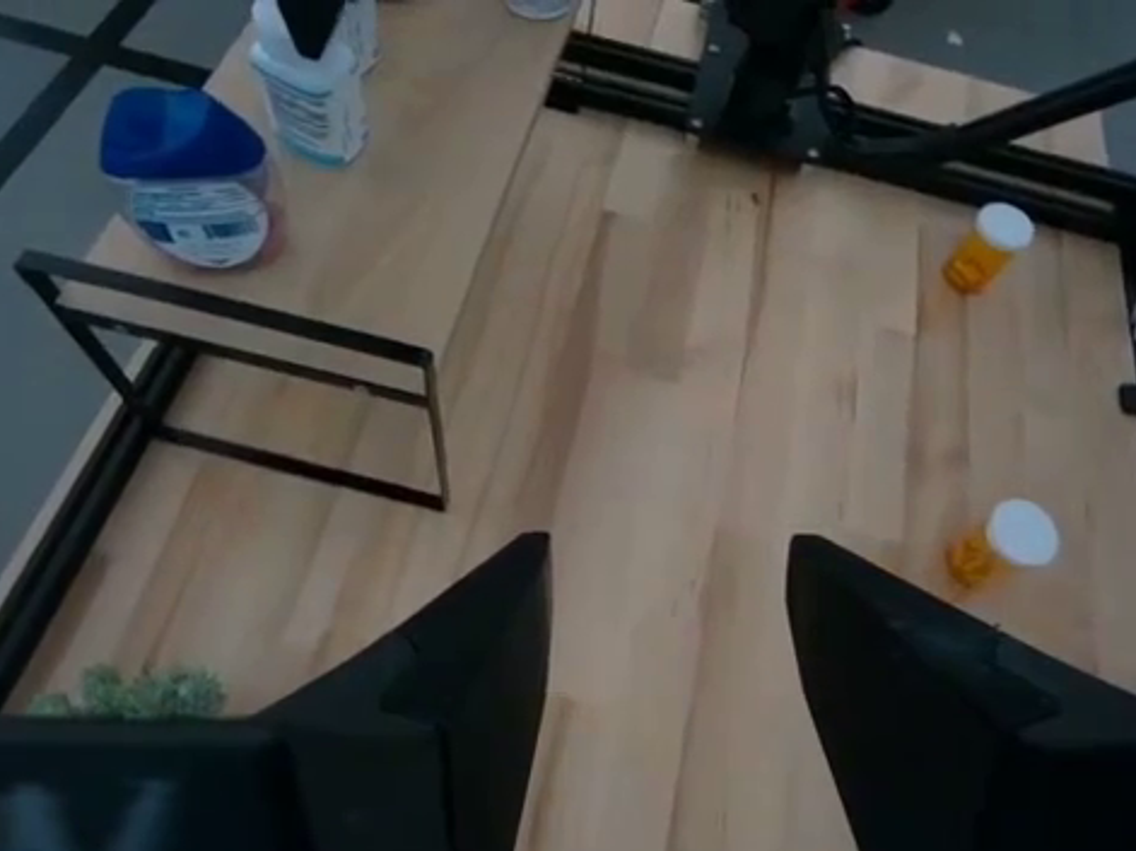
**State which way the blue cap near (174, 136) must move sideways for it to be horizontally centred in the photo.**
right

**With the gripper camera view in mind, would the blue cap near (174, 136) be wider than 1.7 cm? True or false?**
true

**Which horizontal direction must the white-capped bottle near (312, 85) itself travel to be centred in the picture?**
right

